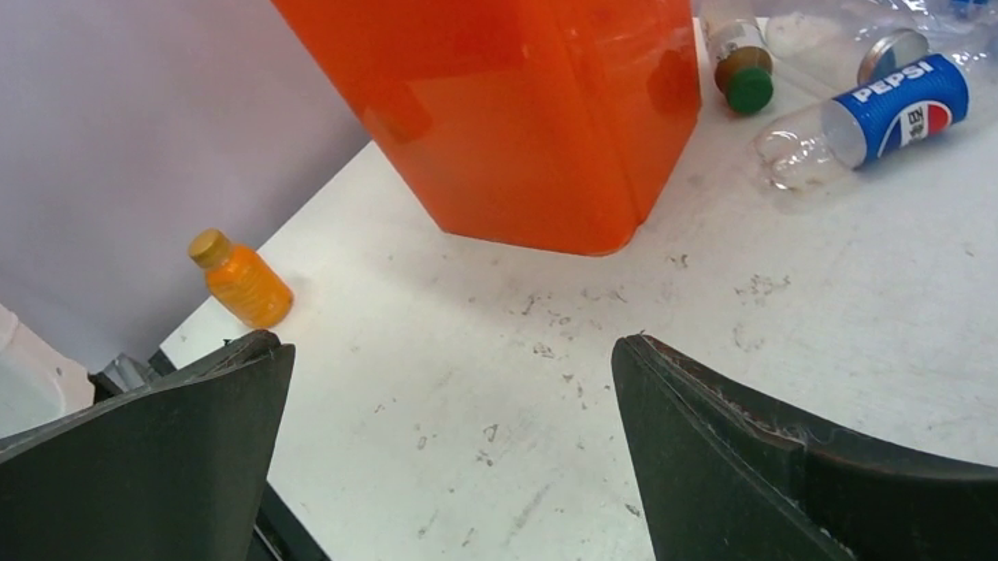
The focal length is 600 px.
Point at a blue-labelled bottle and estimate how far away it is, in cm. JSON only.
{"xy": [967, 82], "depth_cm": 42.9}
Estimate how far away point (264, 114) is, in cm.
78.8
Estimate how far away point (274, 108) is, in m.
0.796
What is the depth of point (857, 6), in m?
0.538
